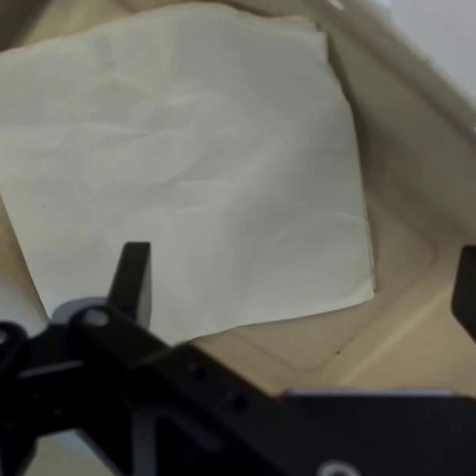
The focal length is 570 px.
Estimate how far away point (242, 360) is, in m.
0.232
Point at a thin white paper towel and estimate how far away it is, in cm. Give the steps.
Pixel: (164, 126)
Endpoints: (6, 207), (355, 137)
Span in the image = √((355 - 6)² + (207 - 137)²) = 356 px
True span ≈ 12.3 cm
Depth = focal length × true span / span in the image = 570 × 12.3 / 356 = 19.7 cm
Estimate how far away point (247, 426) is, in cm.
7.8
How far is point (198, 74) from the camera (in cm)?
17.9
